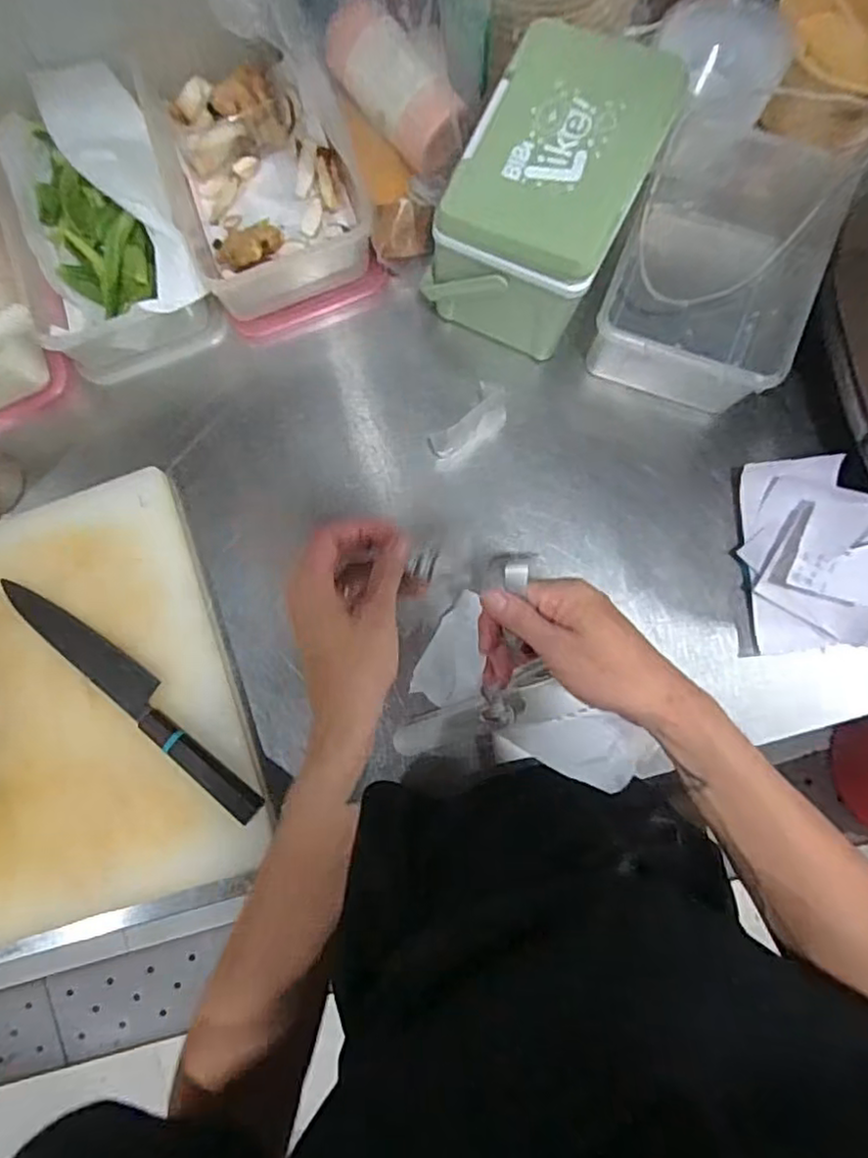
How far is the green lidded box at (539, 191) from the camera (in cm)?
53.6
